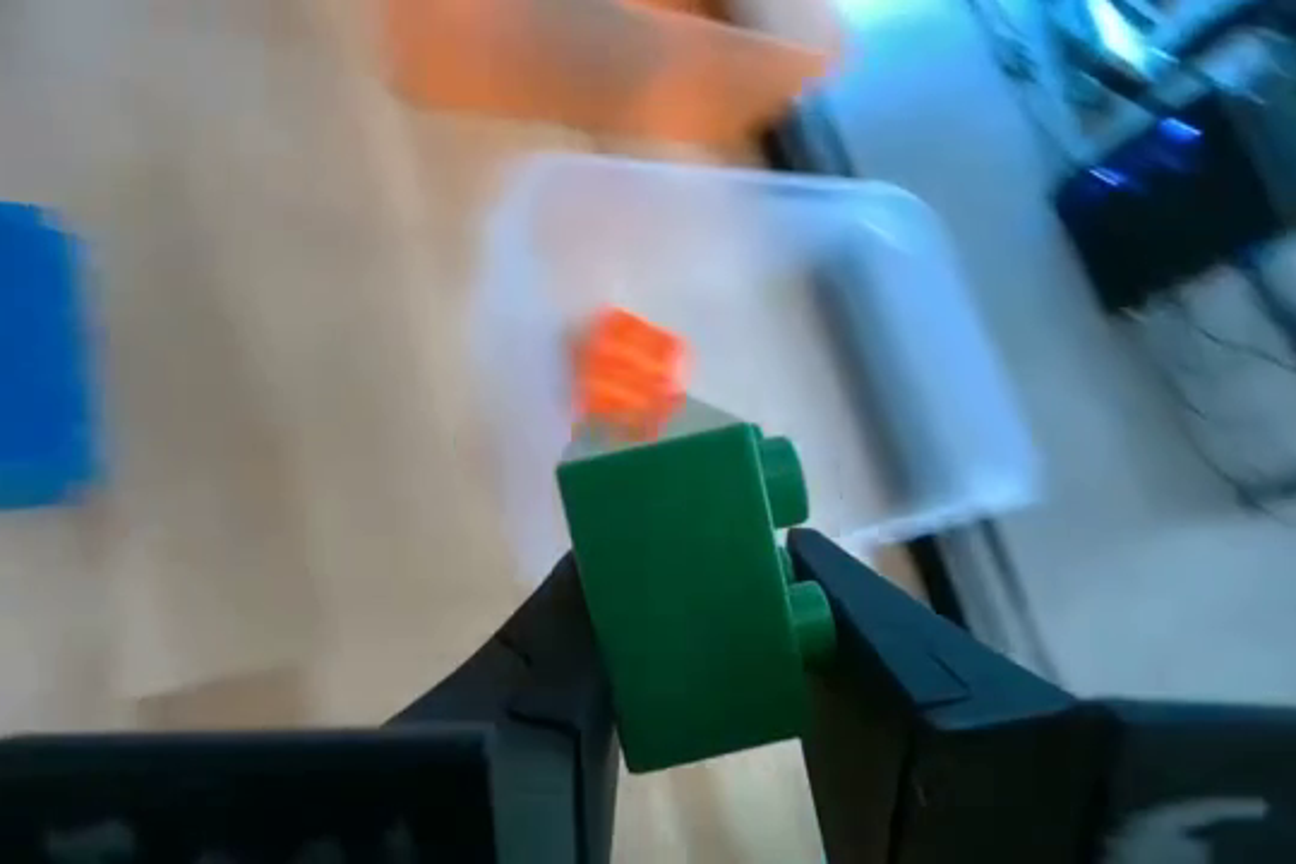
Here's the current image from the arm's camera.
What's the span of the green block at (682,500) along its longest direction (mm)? approx. 32 mm
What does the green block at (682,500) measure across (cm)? approx. 2.0 cm
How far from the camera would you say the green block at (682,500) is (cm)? approx. 7.6 cm
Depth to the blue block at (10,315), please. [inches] approx. 6.6 in
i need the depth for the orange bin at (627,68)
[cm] approx. 29.0 cm
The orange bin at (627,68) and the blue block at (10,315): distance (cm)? approx. 21.3 cm
